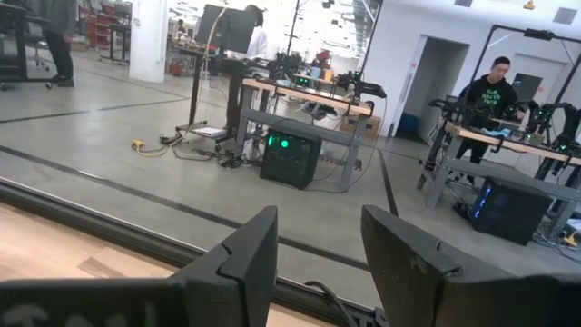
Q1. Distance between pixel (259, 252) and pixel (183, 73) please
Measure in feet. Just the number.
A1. 22.5

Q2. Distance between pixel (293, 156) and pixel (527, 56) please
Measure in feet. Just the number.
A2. 10.4

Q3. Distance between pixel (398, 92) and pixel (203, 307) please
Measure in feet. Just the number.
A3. 20.5

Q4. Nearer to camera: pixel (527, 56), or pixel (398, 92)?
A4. pixel (527, 56)

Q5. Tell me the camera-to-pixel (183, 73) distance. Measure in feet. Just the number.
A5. 20.5

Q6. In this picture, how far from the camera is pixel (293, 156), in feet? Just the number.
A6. 9.0

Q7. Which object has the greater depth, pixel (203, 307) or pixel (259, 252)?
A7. pixel (259, 252)

